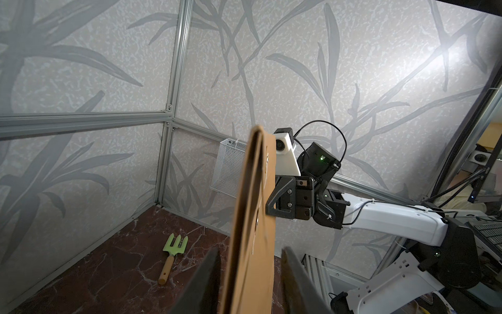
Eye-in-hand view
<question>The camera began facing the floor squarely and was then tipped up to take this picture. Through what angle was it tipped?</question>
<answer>73°</answer>
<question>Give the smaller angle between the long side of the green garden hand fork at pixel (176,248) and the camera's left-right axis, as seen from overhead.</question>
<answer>85°</answer>
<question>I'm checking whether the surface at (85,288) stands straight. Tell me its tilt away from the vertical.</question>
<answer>90°</answer>
